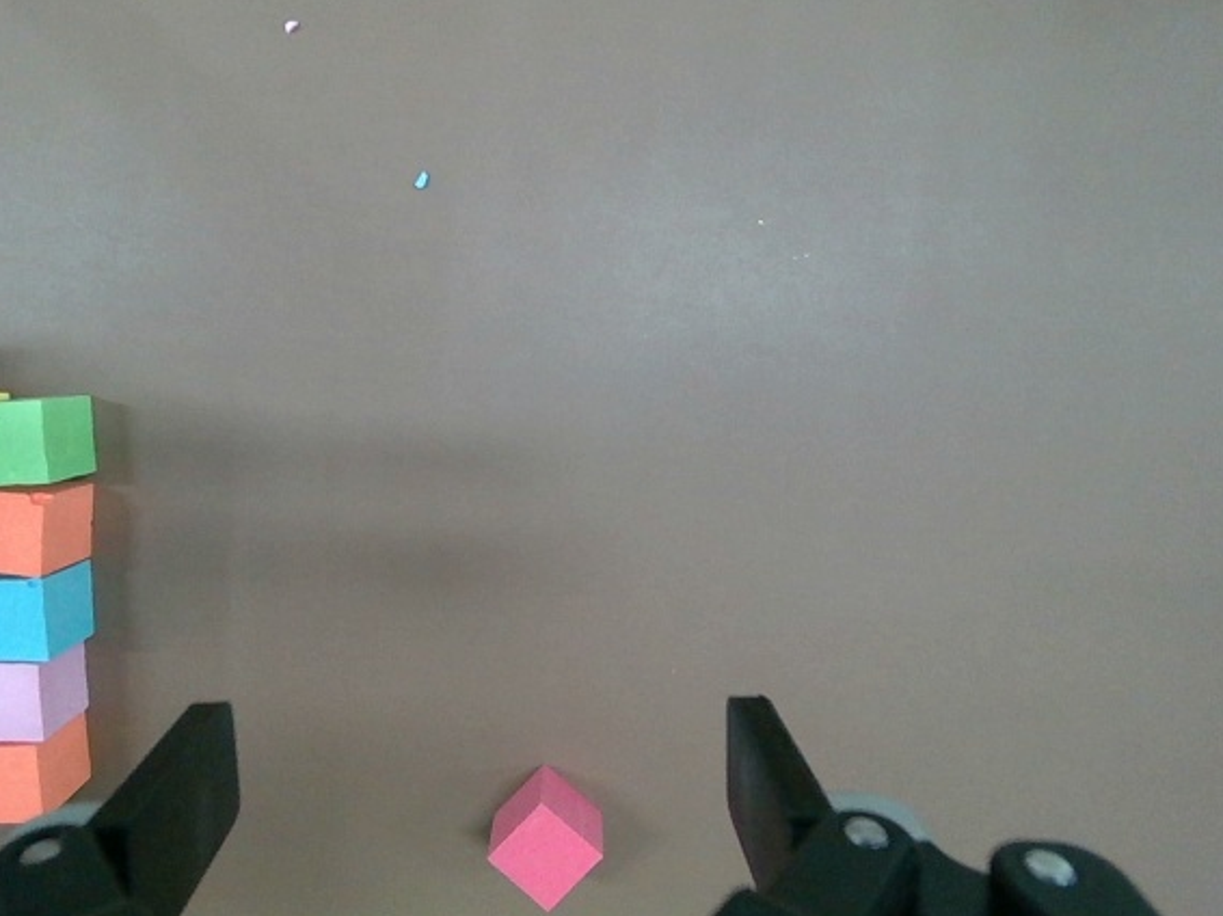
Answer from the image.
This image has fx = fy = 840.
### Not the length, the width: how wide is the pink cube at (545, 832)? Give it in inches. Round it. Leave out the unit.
3

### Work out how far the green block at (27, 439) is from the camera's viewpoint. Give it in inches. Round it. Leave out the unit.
23

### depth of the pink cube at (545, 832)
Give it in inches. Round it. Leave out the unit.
23

